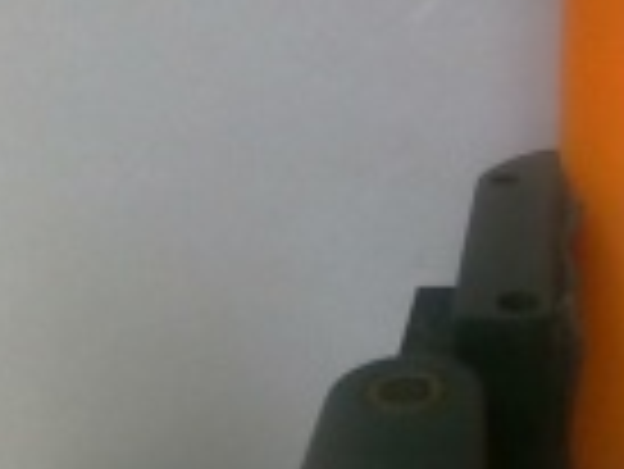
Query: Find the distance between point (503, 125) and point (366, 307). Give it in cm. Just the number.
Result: 2.7
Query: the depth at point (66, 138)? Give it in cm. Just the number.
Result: 13.6
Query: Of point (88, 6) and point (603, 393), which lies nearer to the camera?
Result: point (603, 393)
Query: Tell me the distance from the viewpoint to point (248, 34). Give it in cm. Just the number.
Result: 13.2
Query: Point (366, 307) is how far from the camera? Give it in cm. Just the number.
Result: 11.5
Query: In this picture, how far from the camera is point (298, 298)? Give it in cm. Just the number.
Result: 11.9
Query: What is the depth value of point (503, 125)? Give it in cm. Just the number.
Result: 11.6
